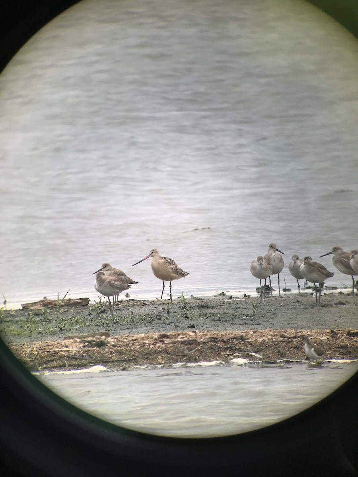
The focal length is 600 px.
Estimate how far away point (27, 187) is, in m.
3.865
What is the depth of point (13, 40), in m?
3.327
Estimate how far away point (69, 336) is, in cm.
380.4
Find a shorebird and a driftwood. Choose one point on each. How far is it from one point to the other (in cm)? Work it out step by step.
Shorebird: pixel (164, 269), depth ≈ 387.9 cm
Driftwood: pixel (55, 303), depth ≈ 387.1 cm
Difference across the image ≈ 73.7 cm
Depth difference = 387.9 - 387.1 = 0.8 cm
Distance = √(difference across the image² + depth difference²) = √(73.7² + 0.8²) = 73.7 cm
